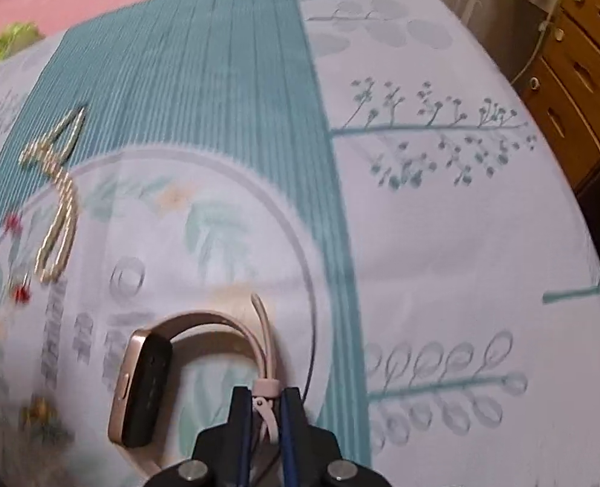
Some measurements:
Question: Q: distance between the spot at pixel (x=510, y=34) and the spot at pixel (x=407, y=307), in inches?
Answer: approx. 38.5in

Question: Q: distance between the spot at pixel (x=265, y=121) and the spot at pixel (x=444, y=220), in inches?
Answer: approx. 4.1in

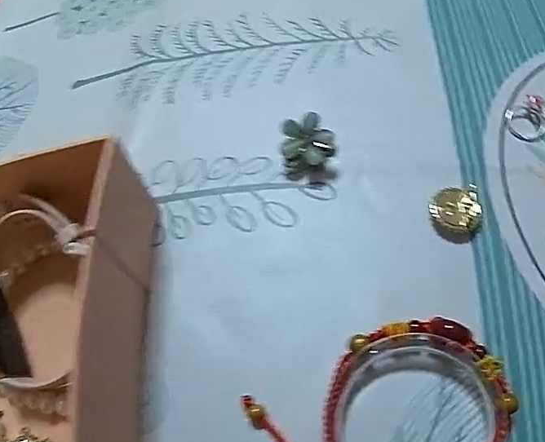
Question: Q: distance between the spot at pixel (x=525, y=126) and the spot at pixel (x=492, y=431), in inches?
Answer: approx. 5.2in

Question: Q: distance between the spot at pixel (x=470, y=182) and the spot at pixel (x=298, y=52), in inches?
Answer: approx. 4.1in

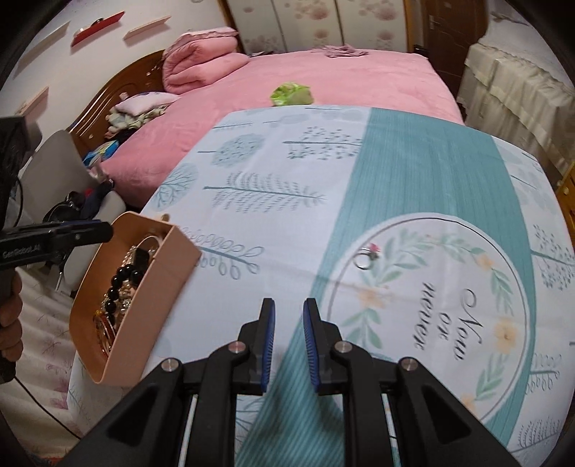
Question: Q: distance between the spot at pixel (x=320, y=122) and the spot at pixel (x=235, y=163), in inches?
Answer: approx. 5.7in

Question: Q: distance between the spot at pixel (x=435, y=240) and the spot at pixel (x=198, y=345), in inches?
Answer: approx. 8.9in

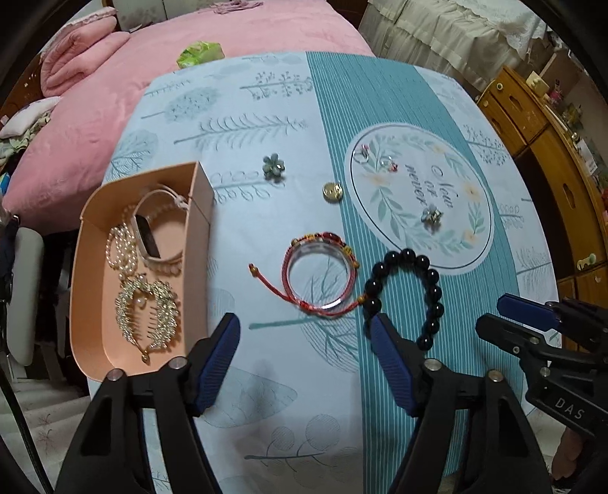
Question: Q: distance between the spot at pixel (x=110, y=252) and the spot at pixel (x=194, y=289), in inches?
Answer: approx. 5.1in

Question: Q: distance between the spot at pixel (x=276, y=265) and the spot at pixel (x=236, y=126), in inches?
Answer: approx. 7.0in

